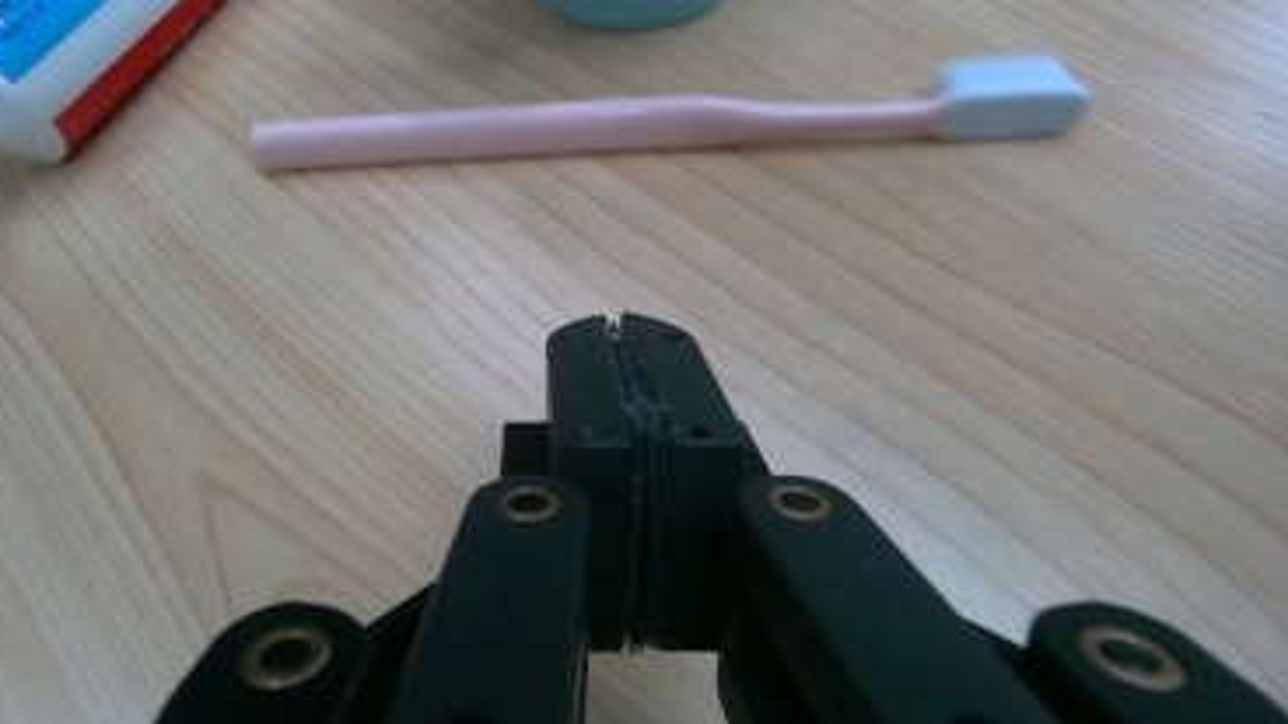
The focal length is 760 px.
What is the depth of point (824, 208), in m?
0.16
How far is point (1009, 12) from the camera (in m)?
0.18
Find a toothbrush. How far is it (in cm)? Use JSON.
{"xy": [649, 124], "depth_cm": 17.6}
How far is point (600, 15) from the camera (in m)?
0.19
